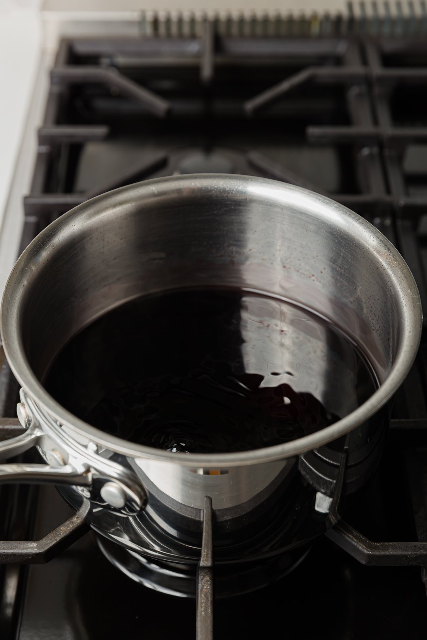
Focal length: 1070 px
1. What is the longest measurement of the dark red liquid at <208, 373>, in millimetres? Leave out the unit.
211
